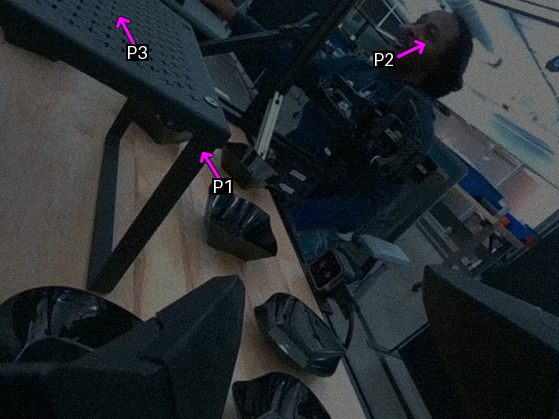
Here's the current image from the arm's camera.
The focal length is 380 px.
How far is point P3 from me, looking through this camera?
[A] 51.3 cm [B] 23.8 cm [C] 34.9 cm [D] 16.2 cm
[B] 23.8 cm
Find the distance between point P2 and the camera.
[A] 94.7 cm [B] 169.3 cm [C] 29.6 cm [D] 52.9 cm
[A] 94.7 cm
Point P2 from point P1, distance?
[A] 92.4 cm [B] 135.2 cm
[A] 92.4 cm
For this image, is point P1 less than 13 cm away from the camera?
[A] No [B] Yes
[A] No
